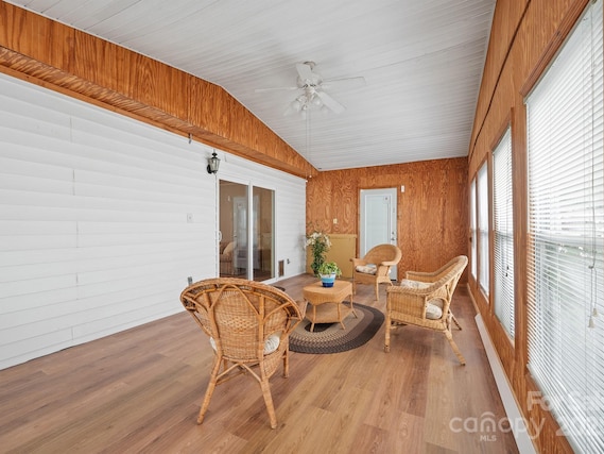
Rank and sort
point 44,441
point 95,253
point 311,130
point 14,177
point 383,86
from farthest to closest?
point 311,130
point 383,86
point 95,253
point 14,177
point 44,441

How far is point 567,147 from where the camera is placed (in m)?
1.18

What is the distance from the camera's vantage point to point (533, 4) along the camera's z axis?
57.7 inches

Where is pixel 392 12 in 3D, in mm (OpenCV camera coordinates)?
(771, -1841, 2459)

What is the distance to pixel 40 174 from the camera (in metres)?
2.64

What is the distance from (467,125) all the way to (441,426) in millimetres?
4444

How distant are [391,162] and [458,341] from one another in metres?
4.30

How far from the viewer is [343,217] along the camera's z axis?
702cm

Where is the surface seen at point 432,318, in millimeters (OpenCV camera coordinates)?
(1194, 837, 2635)

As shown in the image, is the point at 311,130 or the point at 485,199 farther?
the point at 311,130

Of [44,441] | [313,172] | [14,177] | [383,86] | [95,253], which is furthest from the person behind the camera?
[313,172]

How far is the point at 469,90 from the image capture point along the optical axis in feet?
12.1

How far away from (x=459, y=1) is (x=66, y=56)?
11.0ft

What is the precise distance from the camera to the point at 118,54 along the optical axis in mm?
2805

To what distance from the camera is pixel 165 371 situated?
2.43m

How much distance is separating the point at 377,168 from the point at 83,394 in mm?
6262

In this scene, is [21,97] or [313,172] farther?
[313,172]

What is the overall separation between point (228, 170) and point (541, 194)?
4.30 metres

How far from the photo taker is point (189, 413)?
1888 millimetres

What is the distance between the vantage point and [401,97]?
12.8 ft

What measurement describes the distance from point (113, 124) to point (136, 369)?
2623mm

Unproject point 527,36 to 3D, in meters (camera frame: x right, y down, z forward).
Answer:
(1.22, -1.03, 1.57)

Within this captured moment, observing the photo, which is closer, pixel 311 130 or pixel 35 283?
pixel 35 283
